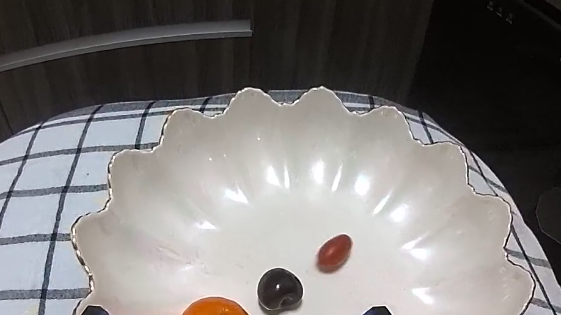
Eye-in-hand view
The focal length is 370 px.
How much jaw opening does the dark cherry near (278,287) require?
0.028m.
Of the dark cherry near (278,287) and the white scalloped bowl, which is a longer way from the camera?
The white scalloped bowl.
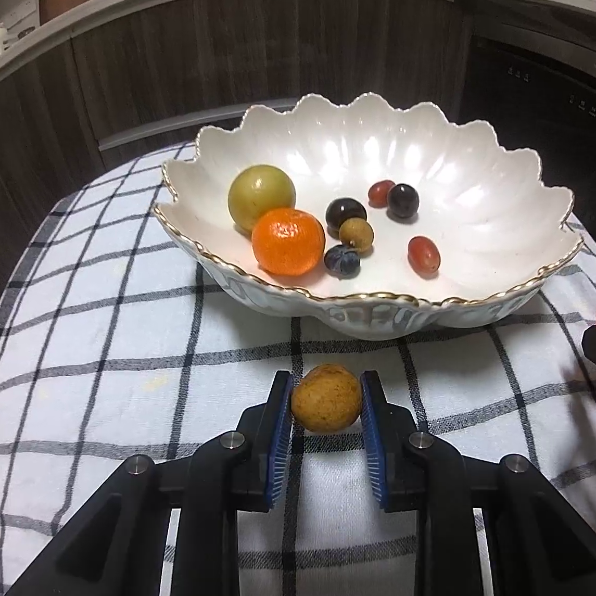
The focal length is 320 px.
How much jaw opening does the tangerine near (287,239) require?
0.042m.
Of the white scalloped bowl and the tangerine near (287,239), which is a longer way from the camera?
The white scalloped bowl.
